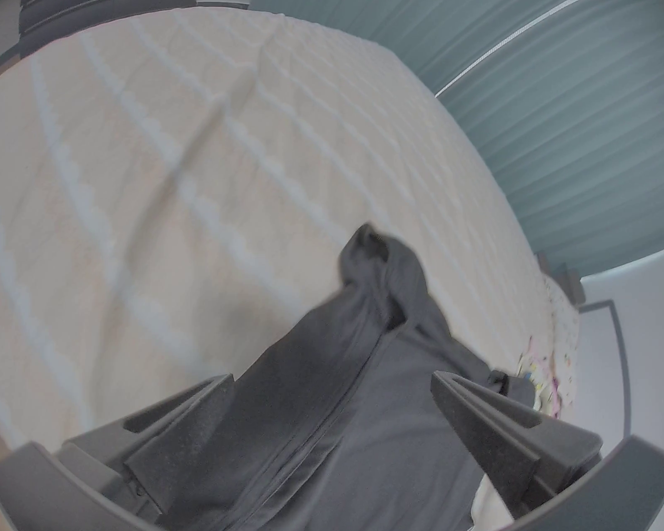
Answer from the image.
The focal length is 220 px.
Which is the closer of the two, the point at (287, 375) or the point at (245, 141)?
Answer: The point at (287, 375)
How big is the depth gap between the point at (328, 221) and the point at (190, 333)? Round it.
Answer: Around 8 cm
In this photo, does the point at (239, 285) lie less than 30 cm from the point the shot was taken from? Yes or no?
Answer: Yes
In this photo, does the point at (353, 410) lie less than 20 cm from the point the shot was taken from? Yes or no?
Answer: Yes
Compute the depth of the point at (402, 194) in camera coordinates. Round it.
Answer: Around 29 cm
